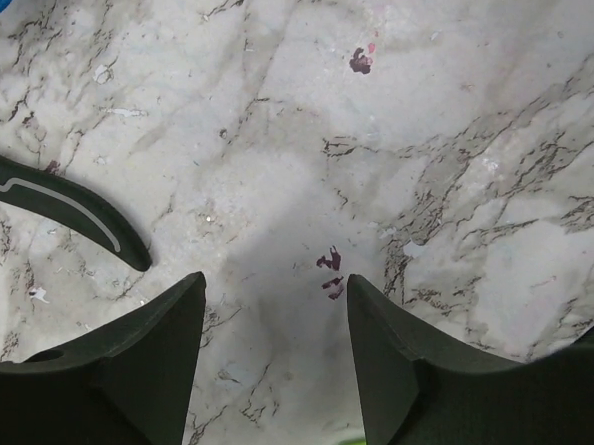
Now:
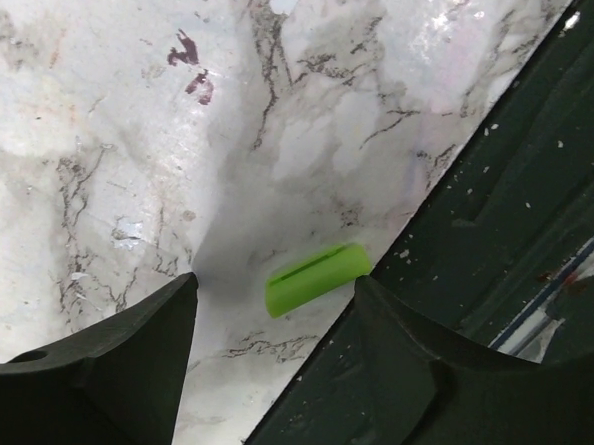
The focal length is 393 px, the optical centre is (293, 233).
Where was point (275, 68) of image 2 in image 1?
[394, 289]
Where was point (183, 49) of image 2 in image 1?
[330, 258]
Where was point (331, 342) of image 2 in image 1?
out of view
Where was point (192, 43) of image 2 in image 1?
[338, 256]
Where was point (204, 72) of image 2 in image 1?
[340, 277]
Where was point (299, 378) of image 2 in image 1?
out of view
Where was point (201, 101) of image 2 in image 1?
[330, 296]
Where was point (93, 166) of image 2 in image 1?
[227, 318]
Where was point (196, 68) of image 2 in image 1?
[335, 273]
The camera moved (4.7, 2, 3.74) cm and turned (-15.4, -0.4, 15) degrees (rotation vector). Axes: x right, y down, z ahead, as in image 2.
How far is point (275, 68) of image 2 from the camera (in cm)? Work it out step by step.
Same point in image 1: (394, 289)
Lens distortion: small
With the camera's turn undone = (394, 289) rotated by (15.4, 0.4, -15) degrees = (395, 155)
Parallax in x = 395 - 275 = 120 px
Pixels from centre = 395 - 293 = 102 px
Depth = (focal length * move right - pixels from centre * move ahead) / parallax = (393 * 4.7 - 102 * 3.74) / 120 = (1847.1 - 381.48) / 120 = 1465.62 / 120 = 12.2 cm
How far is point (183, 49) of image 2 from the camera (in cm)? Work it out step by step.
Same point in image 1: (330, 258)
Lens distortion: small
With the camera's turn undone = (330, 258) rotated by (15.4, 0.4, -15) degrees = (325, 141)
Parallax in x = 325 - 183 = 142 px
Pixels from centre = 325 - 293 = 32 px
Depth = (focal length * move right - pixels from centre * move ahead) / parallax = (393 * 4.7 - 32 * 3.74) / 142 = (1847.1 - 119.68) / 142 = 1727.42 / 142 = 12.2 cm
